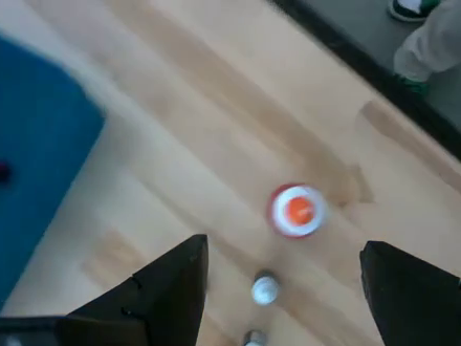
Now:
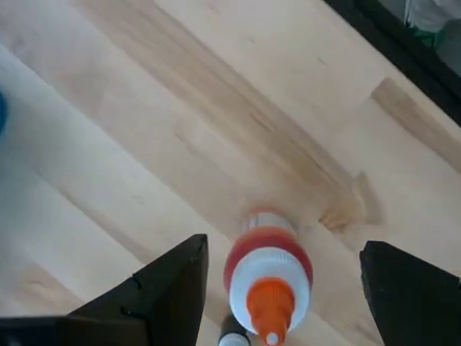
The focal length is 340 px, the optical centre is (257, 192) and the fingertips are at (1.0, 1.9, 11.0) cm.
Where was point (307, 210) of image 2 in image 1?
[317, 191]
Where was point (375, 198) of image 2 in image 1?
[367, 184]
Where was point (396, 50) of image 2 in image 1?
[378, 82]
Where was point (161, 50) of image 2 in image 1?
[212, 79]
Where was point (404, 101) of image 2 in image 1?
[385, 116]
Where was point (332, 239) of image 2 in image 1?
[336, 213]
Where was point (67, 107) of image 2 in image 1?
[147, 118]
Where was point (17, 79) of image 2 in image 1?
[113, 100]
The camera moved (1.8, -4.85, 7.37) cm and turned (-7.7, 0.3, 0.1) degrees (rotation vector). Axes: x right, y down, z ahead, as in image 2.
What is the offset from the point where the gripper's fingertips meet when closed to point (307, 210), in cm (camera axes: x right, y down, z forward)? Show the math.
Match in image 1: (317, 191)
Lens distortion: small
Without the rotation = (317, 191) rotated by (7.7, -0.3, -0.1) degrees = (316, 145)
Disparity in y = 145 - 210 = -65 px
Pixels from centre = 145 - 192 = -47 px
Depth = (focal length * move down - pixels from centre * move ahead) / disparity = (340 * (-4.85) - (-47) * 7.37) / (-65) = (-1649 - (-346.39)) / (-65) = -1302.61 / (-65) = 20.0 cm
Right of the camera = (x - centre x) * depth / focal length = (307 - 257) * 20.0 / 340 = 2.9 cm
Down from the camera = (y - centre y) * depth / focal length = (210 - 192) * 20.0 / 340 = 1.1 cm
From the fingertips = (right, down, depth) - fingertips = (2.9, 1.1, 20.0) - (1.0, 1.9, 11.0) = (1.9, -0.8, 9.0) cm
If I closed now, would that point be between the fingertips? no
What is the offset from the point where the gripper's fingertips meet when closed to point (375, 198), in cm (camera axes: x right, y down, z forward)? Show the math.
Match in image 1: (367, 184)
Lens distortion: small
Without the rotation = (367, 184) rotated by (7.7, -0.3, -0.1) degrees = (366, 138)
Disparity in y = 138 - 198 = -60 px
Pixels from centre = 138 - 192 = -54 px
Depth = (focal length * move down - pixels from centre * move ahead) / disparity = (340 * (-4.85) - (-54) * 7.37) / (-60) = (-1649 - (-397.98)) / (-60) = -1251.02 / (-60) = 20.9 cm
Right of the camera = (x - centre x) * depth / focal length = (375 - 257) * 20.9 / 340 = 7.3 cm
Down from the camera = (y - centre y) * depth / focal length = (198 - 192) * 20.9 / 340 = 0.4 cm
From the fingertips = (right, down, depth) - fingertips = (7.3, 0.4, 20.9) - (1.0, 1.9, 11.0) = (6.3, -1.5, 9.9) cm
If I closed now, would that point be between the fingertips? no
